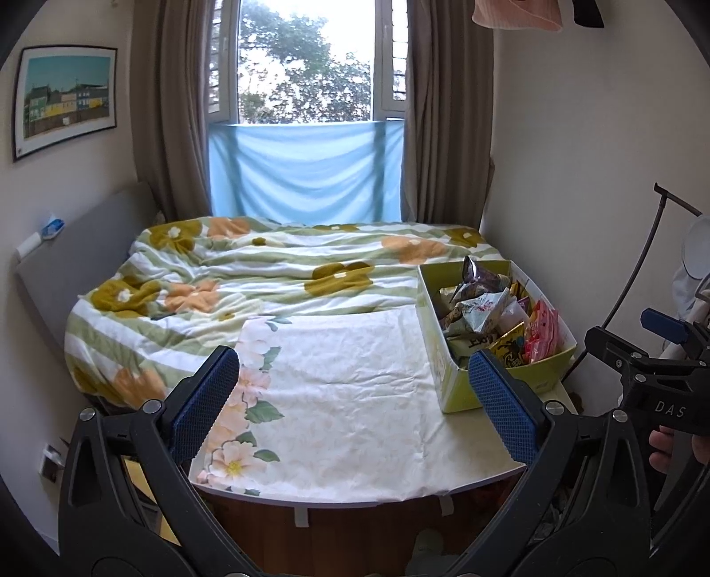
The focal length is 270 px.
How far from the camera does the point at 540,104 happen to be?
2.871ft

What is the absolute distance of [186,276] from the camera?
106.1cm

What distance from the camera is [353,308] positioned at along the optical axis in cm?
90.5

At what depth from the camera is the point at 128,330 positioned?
69.6cm

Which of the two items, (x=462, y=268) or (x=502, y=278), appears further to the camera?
(x=462, y=268)

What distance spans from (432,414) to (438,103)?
149.0 centimetres

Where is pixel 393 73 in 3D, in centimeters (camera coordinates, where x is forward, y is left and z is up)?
(133.5, -23.6, 120.3)

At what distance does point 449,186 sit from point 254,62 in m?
1.451

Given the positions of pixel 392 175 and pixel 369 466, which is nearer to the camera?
pixel 369 466

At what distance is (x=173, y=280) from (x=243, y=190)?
2.758 ft

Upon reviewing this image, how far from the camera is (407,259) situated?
1.192m

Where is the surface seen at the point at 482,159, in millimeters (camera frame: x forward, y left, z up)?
(1422, -771, 676)

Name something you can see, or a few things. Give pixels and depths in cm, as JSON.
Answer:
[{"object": "floral cloth-covered table", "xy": [346, 400], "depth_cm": 44.1}, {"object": "flowered duvet", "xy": [231, 284], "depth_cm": 104.6}]

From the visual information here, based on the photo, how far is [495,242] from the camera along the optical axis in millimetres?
1469

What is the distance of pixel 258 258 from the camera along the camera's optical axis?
45.08 inches

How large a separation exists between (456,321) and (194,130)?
5.141 feet

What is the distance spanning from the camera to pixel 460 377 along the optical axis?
0.351 metres

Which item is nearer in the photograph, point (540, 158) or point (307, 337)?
point (307, 337)
